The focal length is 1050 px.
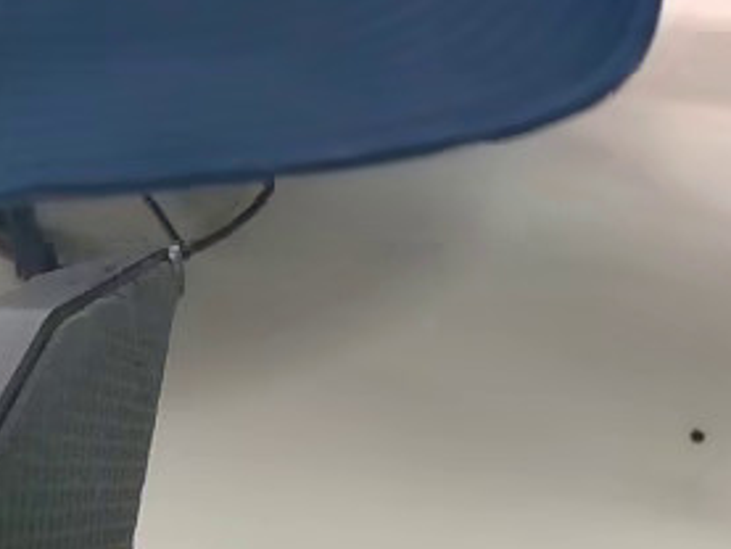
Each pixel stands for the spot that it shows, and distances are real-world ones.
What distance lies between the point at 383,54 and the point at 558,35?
0.055 meters

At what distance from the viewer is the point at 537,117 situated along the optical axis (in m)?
0.265

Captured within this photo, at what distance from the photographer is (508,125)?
0.261 metres

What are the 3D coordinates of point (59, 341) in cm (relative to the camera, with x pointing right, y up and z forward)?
(-2.2, -0.5, 7.7)

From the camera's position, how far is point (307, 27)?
0.288m

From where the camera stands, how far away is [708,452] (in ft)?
1.107

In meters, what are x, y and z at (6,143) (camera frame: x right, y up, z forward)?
(-0.082, 0.030, 0.242)

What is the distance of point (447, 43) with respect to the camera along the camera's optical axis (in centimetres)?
29.0

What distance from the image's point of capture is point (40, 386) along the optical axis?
0.074 m

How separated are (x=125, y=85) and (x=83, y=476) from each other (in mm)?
194

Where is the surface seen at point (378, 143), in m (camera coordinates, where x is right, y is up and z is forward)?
(0.003, 0.031, 0.249)

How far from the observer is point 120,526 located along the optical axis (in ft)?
0.290

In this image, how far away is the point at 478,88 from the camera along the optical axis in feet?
0.897

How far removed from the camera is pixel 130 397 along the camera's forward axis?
0.091 meters
